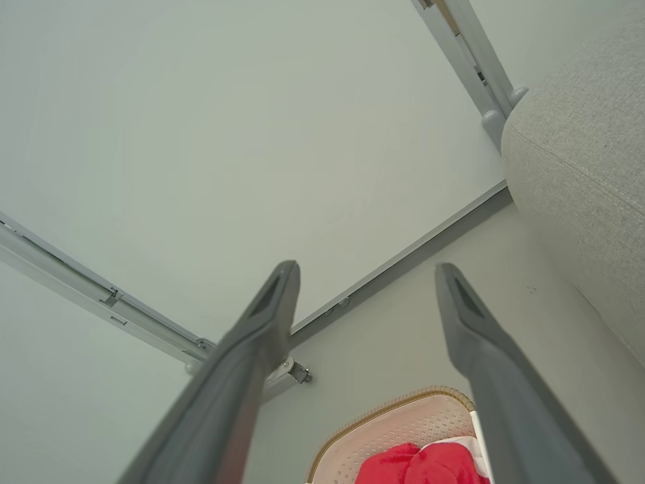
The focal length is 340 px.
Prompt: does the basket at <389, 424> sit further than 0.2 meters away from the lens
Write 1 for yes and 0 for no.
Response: 1

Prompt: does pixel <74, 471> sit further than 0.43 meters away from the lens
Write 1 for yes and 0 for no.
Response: 1

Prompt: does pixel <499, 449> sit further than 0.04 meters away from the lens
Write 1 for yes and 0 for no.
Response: 1

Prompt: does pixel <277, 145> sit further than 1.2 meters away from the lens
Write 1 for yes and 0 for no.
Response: 0

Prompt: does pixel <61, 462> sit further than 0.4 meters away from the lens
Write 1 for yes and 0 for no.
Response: 1

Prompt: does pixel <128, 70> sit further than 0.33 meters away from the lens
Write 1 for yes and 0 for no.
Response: 1

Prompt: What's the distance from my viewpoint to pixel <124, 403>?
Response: 0.754 meters

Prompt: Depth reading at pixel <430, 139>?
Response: 0.702 meters

